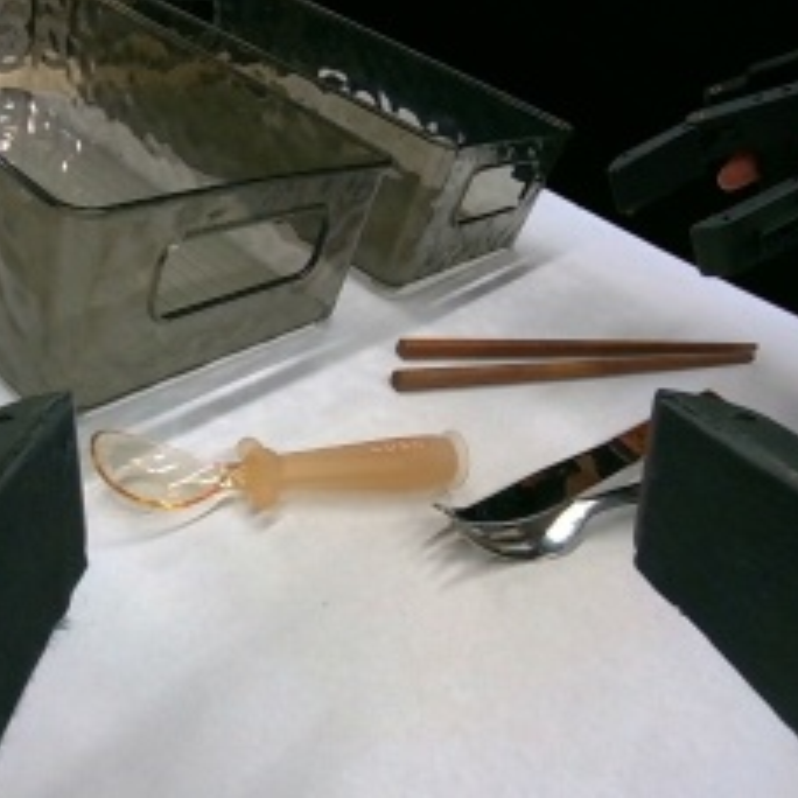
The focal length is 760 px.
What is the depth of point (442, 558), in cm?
24.4
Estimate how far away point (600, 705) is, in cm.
21.5
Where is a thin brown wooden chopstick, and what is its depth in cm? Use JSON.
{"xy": [411, 379], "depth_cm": 31.5}
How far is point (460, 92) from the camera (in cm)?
46.8
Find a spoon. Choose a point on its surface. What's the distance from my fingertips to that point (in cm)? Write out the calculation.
Where the fingertips would meet: pixel (365, 428), depth ~ 11.4 cm
Spoon: pixel (148, 470), depth ~ 23.9 cm
Ahead = object depth - fingertip depth = 23.9 - 11.4 = 12.5 cm
Right of the fingertips ~ -5.7 cm
Down from the fingertips ~ 2.1 cm
Total distance = sqrt(ahead**2 + right**2 + down**2) = sqrt(12.5**2 + (-5.7)**2 + 2.1**2) = 13.9 cm
